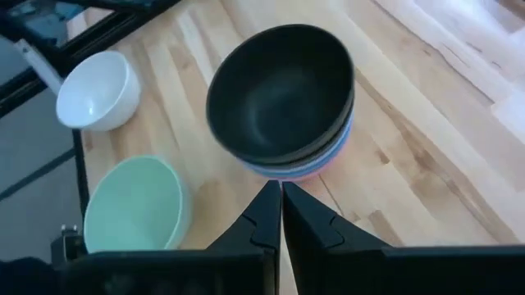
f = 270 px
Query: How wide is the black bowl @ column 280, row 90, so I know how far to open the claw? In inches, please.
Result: 6.1in
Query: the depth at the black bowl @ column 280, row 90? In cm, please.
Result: 31.1cm
